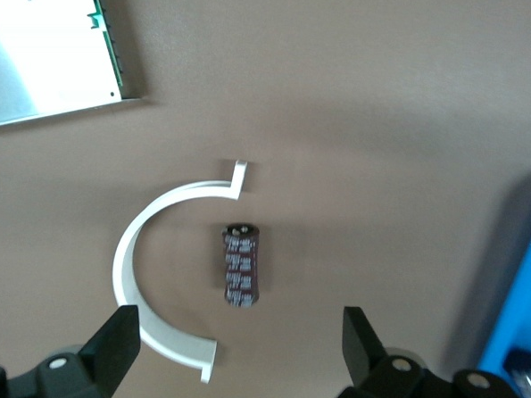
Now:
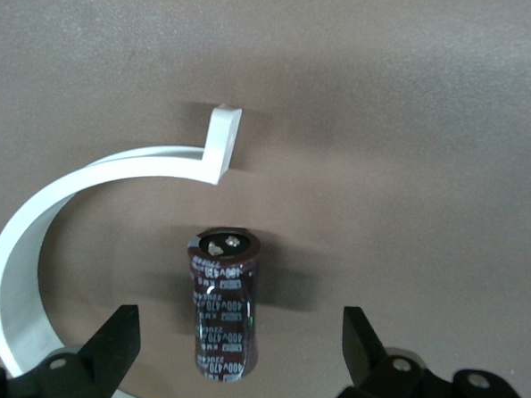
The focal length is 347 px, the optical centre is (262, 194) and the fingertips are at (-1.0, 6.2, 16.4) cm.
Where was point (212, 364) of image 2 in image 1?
[235, 295]
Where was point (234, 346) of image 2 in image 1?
[246, 284]
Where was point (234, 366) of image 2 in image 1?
[247, 296]
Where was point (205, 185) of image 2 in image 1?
[231, 200]
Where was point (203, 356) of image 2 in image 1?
[230, 291]
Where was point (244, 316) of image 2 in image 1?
[252, 267]
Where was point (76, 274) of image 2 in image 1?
[155, 252]
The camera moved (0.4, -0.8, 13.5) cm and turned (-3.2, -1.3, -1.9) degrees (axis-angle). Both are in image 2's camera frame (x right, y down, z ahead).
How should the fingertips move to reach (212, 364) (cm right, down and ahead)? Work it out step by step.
Same point in image 1: (235, 295)
Lens distortion: small
Corrected for the turn = (235, 295) rotated by (3.2, 1.3, 1.9) degrees = (240, 273)
Disparity in y = 273 - 364 = -91 px
Pixels from centre = 273 - 194 = 79 px
Depth = (focal length * move down - pixels from centre * move ahead) / disparity = (347 * (-0.8) - 79 * 13.5) / (-91) = (-277.6 - 1066.5) / (-91) = -1344.1 / (-91) = 14.8 cm
Right of the camera = (x - centre x) * depth / focal length = (212 - 262) * 14.8 / 347 = -2.1 cm
Down from the camera = (y - centre y) * depth / focal length = (364 - 194) * 14.8 / 347 = 7.3 cm
Offset = (right, down, depth) - fingertips = (-2.1, 7.3, 14.8) - (-1.0, 6.2, 16.4) = (-1.1, 1.1, -1.6) cm
If I closed now, would that point be between the fingertips? yes
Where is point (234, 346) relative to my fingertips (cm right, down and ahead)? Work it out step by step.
Same point in image 1: (246, 284)
Lens distortion: small
Corrected for the turn = (246, 284) rotated by (3.2, 1.3, 1.9) degrees = (251, 263)
Disparity in y = 263 - 346 = -83 px
Pixels from centre = 263 - 194 = 69 px
Depth = (focal length * move down - pixels from centre * move ahead) / disparity = (347 * (-0.8) - 69 * 13.5) / (-83) = (-277.6 - 931.5) / (-83) = -1209.1 / (-83) = 14.6 cm
Right of the camera = (x - centre x) * depth / focal length = (234 - 262) * 14.6 / 347 = -1.2 cm
Down from the camera = (y - centre y) * depth / focal length = (346 - 194) * 14.6 / 347 = 6.4 cm
Offset = (right, down, depth) - fingertips = (-1.2, 6.4, 14.6) - (-1.0, 6.2, 16.4) = (-0.2, 0.2, -1.8) cm
If I closed now, would that point be between the fingertips? yes
